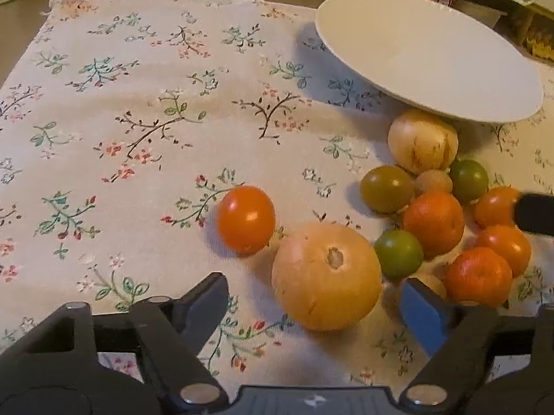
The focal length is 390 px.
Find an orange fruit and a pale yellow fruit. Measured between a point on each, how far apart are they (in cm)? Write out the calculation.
Orange fruit: at (246, 219), depth ~ 18.4 cm
Pale yellow fruit: at (423, 142), depth ~ 24.0 cm
Difference across the image ~ 11.3 cm
Depth difference = 24.0 - 18.4 = 5.6 cm
Straight-line distance = sqrt(difference across the image**2 + depth difference**2) = sqrt(11.3**2 + 5.6**2) = 12.6 cm
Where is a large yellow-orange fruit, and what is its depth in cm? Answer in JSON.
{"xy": [327, 277], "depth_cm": 15.9}
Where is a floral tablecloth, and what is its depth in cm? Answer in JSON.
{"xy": [120, 130], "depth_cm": 22.2}
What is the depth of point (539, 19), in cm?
122.8
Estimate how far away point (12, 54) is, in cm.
69.7
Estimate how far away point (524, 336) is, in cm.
8.1
